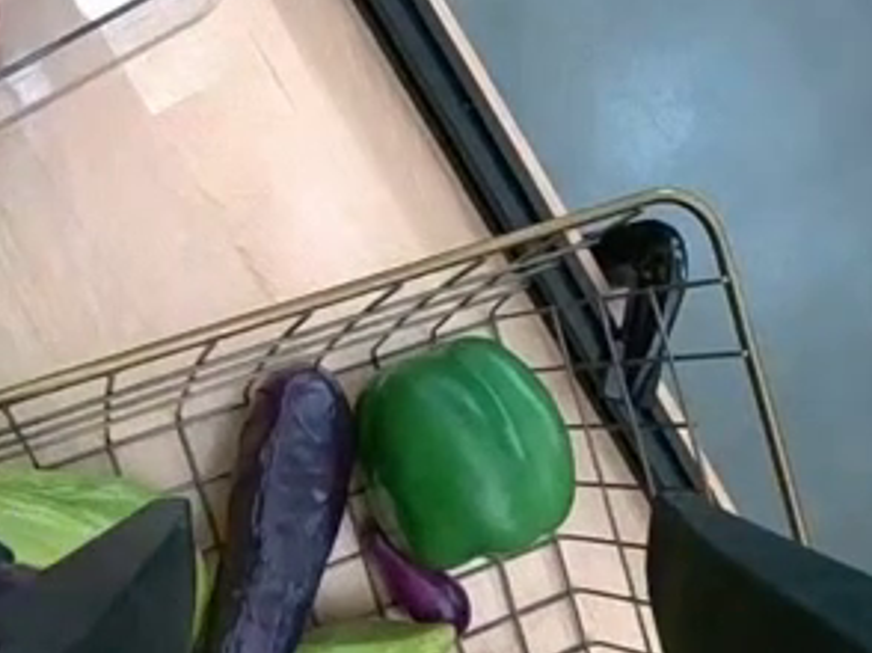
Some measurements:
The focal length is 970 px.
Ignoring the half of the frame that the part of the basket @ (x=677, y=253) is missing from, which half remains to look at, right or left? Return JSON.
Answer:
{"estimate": "right"}
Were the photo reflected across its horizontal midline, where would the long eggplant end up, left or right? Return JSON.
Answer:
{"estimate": "left"}
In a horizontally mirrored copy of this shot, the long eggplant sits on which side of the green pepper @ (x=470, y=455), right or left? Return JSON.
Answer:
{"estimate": "right"}
